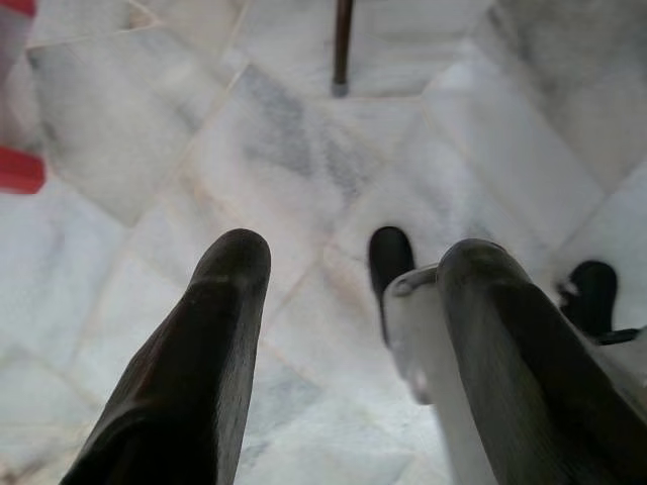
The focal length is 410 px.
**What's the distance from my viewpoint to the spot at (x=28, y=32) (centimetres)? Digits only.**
67.0

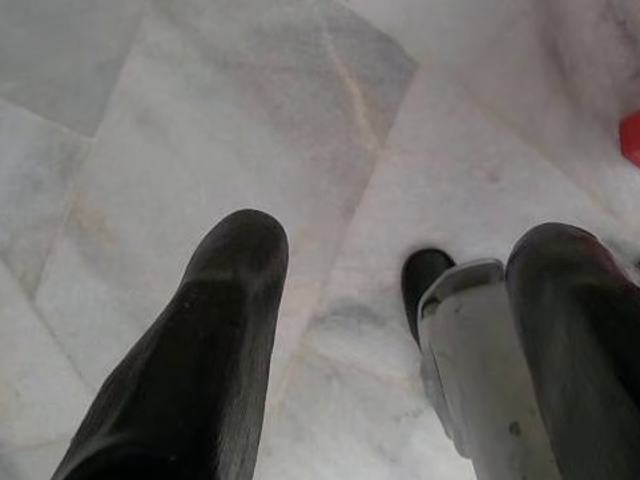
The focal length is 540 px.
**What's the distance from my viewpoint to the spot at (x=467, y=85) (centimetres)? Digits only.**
60.5

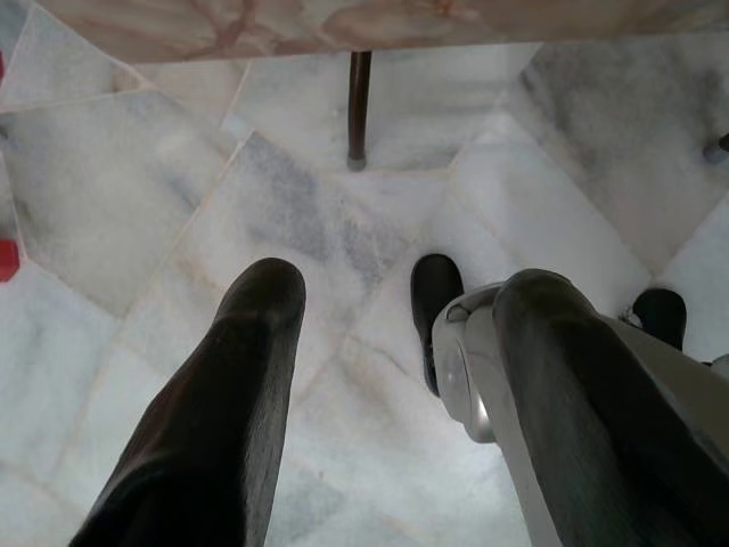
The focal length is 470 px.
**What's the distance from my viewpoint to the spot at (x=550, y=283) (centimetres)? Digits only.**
9.3

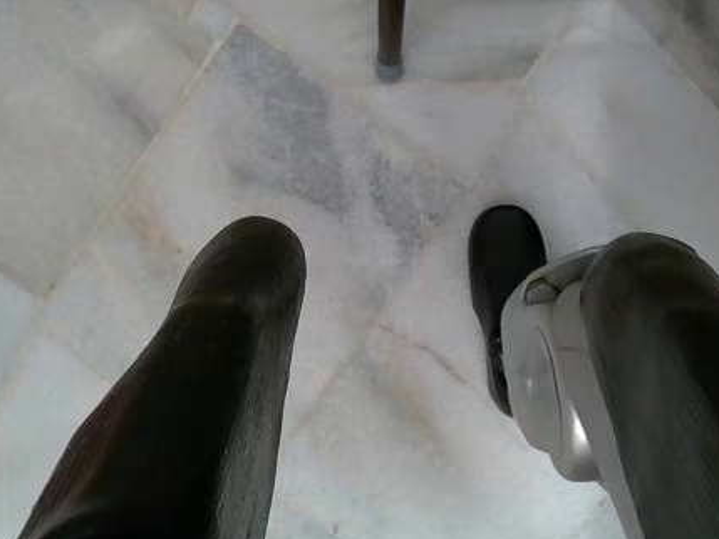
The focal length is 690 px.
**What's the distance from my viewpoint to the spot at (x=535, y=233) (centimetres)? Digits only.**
61.3

